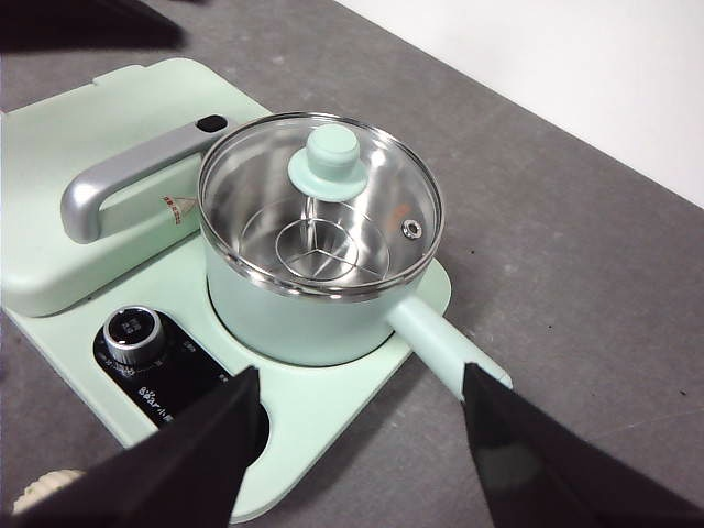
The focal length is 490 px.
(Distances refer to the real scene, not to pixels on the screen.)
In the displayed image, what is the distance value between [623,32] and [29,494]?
0.705 metres

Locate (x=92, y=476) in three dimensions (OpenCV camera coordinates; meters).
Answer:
(-0.040, 0.032, 0.075)

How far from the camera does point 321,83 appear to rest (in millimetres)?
649

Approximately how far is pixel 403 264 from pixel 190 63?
0.315 meters

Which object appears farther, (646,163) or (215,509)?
(646,163)

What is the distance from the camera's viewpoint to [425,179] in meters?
0.340

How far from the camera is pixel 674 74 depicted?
0.569m

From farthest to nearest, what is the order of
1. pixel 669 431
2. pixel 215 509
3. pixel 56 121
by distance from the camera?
pixel 669 431 → pixel 56 121 → pixel 215 509

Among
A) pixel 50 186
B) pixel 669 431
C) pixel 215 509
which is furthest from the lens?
pixel 669 431

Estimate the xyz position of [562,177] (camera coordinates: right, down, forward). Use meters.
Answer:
(0.249, -0.105, 0.615)

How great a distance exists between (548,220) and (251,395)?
1.691 feet

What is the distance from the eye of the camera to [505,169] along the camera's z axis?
60.5 centimetres

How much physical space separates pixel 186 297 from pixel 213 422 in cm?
28.0

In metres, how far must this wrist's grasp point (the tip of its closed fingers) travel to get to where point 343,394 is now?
0.217

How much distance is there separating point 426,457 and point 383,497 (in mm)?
45

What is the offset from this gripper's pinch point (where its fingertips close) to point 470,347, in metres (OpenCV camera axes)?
(0.064, 0.021, 0.171)

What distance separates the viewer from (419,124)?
632 mm

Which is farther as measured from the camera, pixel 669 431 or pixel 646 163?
pixel 646 163

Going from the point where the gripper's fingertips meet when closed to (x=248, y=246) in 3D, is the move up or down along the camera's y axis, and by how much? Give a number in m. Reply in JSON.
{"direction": "up", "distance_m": 0.040}

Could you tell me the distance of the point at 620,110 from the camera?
0.627 meters

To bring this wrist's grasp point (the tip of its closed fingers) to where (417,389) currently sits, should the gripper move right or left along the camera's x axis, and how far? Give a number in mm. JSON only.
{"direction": "right", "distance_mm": 45}

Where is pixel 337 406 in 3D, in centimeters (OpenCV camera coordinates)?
(-1.5, 9.5, 32.5)

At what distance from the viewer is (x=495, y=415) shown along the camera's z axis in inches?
3.78

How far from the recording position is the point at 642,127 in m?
0.621

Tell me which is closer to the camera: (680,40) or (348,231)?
(348,231)

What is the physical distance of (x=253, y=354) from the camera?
33.6cm

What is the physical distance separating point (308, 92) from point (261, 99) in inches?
2.48
